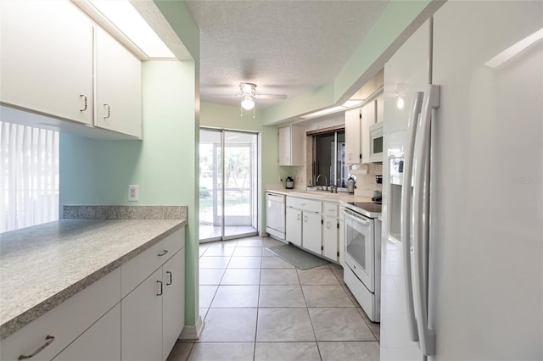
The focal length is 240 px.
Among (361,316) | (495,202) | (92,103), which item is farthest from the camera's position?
(361,316)

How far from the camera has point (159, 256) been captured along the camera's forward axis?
1.38 metres

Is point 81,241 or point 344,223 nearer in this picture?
point 81,241

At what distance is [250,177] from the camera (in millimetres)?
5031

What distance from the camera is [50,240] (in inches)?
46.9

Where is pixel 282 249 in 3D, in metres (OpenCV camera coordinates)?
(0.19, 1.16, 4.02)

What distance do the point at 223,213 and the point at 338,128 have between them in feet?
8.43

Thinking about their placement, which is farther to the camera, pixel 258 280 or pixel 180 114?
pixel 258 280

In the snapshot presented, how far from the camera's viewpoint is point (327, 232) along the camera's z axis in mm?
3316

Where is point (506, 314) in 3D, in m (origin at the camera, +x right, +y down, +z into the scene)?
(0.50, 0.28, 0.51)

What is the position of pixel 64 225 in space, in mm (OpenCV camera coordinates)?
(-1322, 291, 1532)

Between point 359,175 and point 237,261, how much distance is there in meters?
2.19

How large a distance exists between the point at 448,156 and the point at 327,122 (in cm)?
366

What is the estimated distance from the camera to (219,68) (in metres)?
2.78

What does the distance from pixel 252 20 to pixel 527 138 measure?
198 cm

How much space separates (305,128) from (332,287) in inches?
116

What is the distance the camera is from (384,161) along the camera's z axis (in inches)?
46.3

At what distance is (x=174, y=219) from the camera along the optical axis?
1.77 metres

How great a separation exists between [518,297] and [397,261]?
52cm

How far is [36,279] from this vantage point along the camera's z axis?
76 cm

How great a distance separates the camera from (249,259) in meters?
3.54

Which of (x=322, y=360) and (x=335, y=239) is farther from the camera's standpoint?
(x=335, y=239)

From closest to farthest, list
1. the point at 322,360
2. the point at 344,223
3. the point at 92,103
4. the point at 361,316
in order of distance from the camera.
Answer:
the point at 92,103
the point at 322,360
the point at 361,316
the point at 344,223
